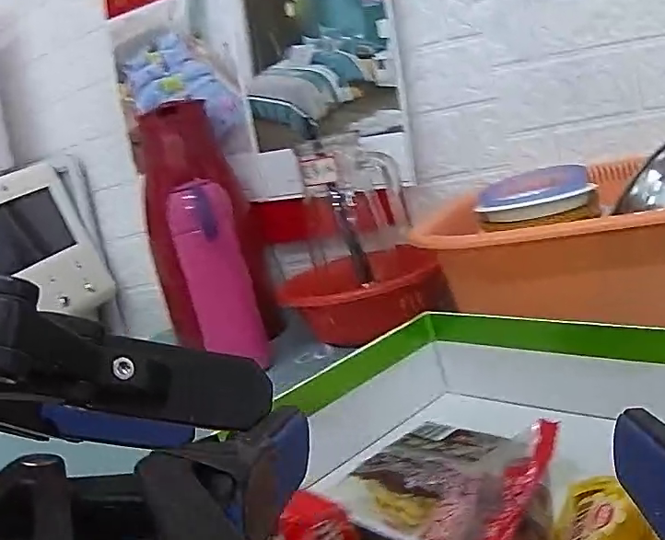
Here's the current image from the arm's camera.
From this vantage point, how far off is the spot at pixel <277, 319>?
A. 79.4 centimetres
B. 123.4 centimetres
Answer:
A. 79.4 centimetres
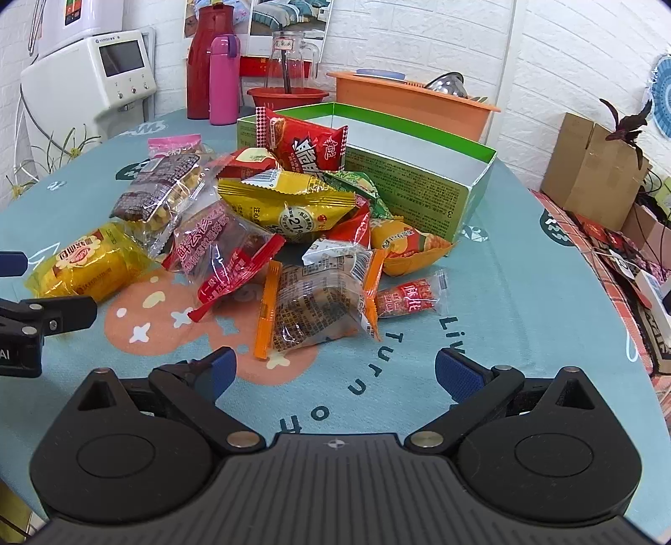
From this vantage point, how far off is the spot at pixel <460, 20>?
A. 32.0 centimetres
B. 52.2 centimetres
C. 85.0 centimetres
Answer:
B. 52.2 centimetres
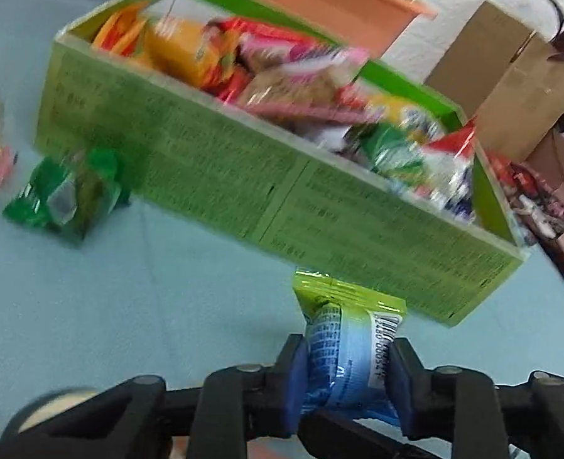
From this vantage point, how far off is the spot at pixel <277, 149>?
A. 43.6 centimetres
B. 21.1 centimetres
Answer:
B. 21.1 centimetres
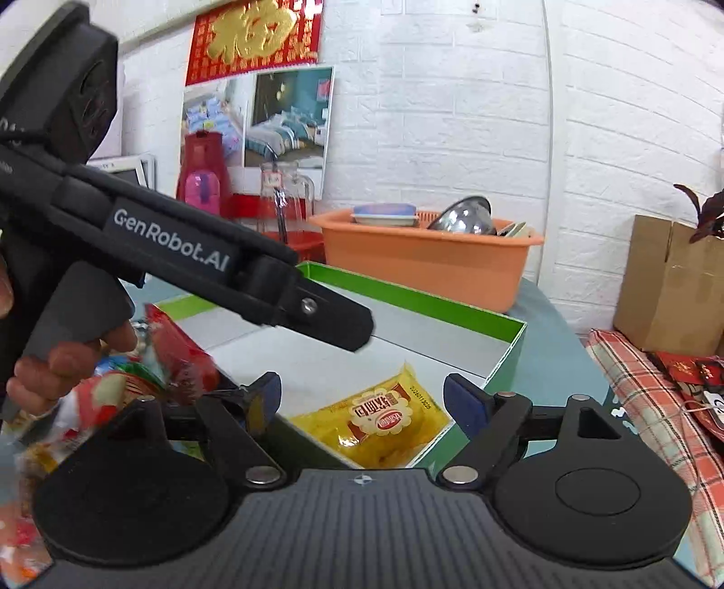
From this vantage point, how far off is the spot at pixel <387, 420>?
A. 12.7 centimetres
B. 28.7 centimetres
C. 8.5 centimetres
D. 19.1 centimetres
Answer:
D. 19.1 centimetres
